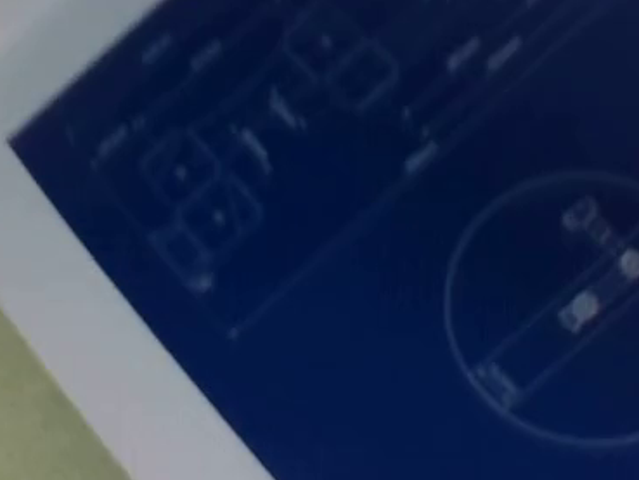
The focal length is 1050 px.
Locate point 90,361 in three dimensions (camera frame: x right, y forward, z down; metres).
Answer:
(-0.038, 0.176, 0.020)

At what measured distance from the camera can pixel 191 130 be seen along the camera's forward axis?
0.178 metres

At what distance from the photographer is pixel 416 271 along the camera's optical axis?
0.165 meters

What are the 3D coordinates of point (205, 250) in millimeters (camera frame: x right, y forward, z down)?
(-19, 174, 2)

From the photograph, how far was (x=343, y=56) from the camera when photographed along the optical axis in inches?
6.88

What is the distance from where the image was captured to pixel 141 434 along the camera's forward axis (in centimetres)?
17.1

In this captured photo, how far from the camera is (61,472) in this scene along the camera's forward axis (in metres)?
0.175

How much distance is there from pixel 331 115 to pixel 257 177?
16mm

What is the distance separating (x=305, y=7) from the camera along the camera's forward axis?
0.178 metres

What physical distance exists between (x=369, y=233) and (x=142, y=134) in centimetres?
4.4

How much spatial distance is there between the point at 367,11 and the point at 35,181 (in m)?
0.064

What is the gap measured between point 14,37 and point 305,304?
74 mm

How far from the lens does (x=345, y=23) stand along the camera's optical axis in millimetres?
176

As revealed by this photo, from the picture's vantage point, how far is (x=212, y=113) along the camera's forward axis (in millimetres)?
178

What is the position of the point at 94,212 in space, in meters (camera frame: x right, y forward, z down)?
(-0.038, 0.180, -0.005)

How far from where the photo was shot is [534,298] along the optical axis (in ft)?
0.524

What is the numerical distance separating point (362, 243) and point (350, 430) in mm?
30

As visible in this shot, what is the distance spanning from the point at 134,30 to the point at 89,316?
50 mm
